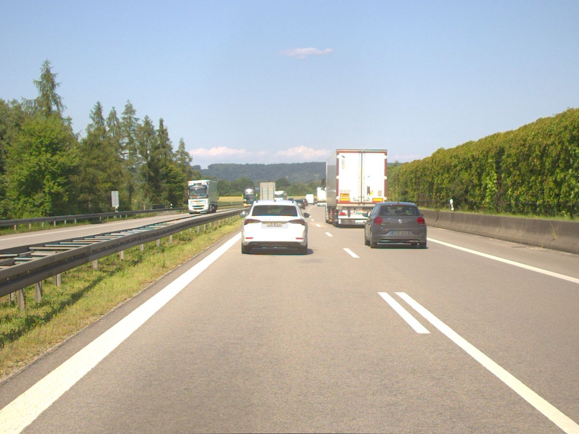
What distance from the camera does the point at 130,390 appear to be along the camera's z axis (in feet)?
31.1

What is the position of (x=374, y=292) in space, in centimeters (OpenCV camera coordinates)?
(132, 116, 1932)

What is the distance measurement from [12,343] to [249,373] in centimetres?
287

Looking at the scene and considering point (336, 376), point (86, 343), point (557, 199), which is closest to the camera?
point (336, 376)

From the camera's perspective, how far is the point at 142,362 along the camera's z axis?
1105cm

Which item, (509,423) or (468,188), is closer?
(509,423)

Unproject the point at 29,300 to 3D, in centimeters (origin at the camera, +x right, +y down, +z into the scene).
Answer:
(-346, 110, 1652)

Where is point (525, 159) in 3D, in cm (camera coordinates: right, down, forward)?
(1015, -245, 5327)

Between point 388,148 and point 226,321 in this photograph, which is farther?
point 388,148

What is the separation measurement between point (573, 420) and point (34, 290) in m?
9.64

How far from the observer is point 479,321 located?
14952 millimetres

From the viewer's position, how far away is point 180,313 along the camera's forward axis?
620 inches

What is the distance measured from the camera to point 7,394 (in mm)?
9235

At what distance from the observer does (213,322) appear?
14.6 m

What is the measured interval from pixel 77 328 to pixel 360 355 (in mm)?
3569

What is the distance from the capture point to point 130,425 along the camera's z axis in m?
8.10

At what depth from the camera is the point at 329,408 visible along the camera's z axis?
8735 mm

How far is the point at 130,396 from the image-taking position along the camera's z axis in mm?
9215

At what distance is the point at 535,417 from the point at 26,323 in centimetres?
723

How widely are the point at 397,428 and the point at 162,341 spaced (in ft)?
16.5

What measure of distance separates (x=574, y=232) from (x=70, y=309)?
24031 mm

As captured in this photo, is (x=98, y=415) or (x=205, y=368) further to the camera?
(x=205, y=368)

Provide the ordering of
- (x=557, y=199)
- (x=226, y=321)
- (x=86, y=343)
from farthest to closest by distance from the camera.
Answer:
(x=557, y=199) > (x=226, y=321) > (x=86, y=343)
